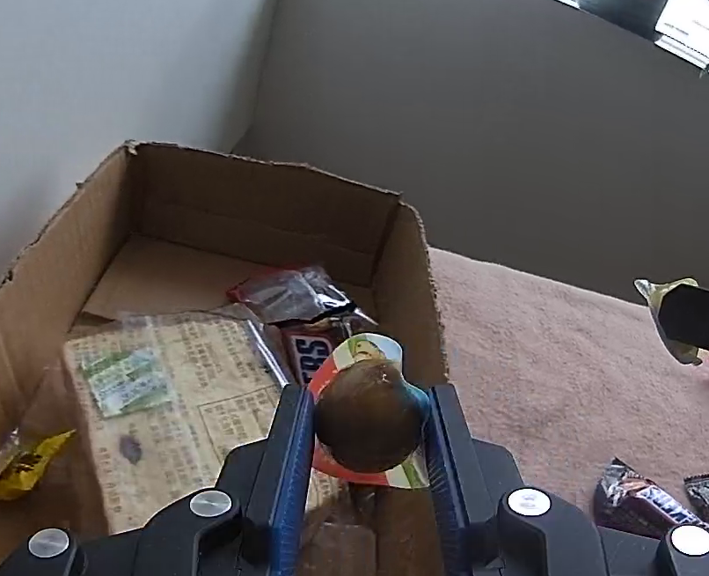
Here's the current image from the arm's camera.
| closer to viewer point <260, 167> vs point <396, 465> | point <396, 465> |
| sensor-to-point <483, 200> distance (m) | 0.840 |
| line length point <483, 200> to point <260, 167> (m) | 0.610 |
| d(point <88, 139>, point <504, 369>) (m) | 0.291 |
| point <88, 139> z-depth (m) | 0.303 |
